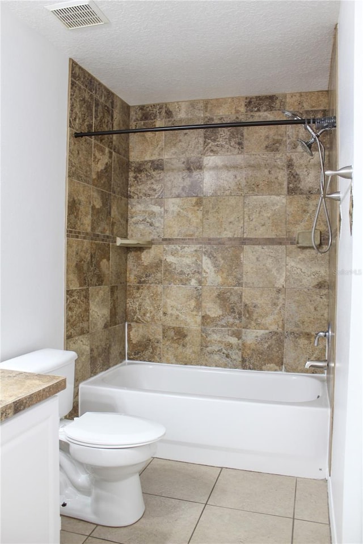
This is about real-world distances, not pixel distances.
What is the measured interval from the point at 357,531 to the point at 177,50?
8.20 feet

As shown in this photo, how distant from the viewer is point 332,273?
2484mm

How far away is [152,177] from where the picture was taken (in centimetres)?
339

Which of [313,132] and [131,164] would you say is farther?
[131,164]

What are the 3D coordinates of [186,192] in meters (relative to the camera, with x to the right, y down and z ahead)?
(0.04, -0.62, 3.29)

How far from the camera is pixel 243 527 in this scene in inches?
77.6

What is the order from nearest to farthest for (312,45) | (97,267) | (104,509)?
(104,509)
(312,45)
(97,267)

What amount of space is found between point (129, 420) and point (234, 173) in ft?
6.41

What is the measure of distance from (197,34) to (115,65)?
2.13 feet

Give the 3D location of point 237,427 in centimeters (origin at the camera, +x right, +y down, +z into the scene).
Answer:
(33, 92, 248)

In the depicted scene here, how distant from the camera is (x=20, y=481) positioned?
1.35m

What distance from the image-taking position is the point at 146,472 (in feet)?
8.18

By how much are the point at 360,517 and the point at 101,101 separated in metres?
2.82

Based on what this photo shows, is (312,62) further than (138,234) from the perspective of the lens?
No

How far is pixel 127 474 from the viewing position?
1983mm

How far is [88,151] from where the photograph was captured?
2805 mm

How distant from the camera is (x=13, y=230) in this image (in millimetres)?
2127

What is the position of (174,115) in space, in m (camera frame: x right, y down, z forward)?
(-0.05, -1.24, 3.33)

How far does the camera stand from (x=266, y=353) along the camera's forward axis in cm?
312

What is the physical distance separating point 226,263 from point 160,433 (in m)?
1.54

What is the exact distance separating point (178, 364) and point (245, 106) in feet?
6.75

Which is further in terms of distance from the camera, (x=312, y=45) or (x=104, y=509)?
(x=312, y=45)

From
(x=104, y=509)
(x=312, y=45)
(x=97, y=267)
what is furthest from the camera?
(x=97, y=267)
